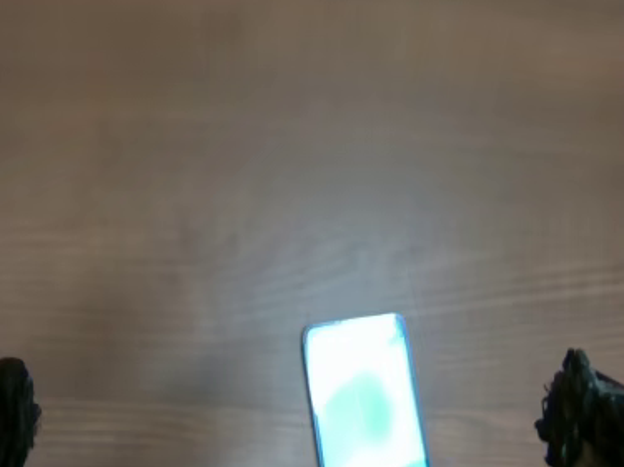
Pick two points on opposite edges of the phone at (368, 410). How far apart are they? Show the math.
True span: about 7.5 cm
Opposite edges: (313, 420), (417, 403)
Apparent span = sqrt((417 - 313)^2 + (420 - 403)^2) = 105 px
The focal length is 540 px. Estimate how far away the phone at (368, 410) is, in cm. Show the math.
Distance = focal length * true span / apparent span = 540 * 7.5 / 105 = 38.6 cm
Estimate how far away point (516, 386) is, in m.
0.409
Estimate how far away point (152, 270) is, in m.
0.397
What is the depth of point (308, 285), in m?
0.410
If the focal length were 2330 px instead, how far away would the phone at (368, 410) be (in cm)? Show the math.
Distance = focal length * true span / apparent span = 2330 * 7.5 / 105 = 166.4 cm
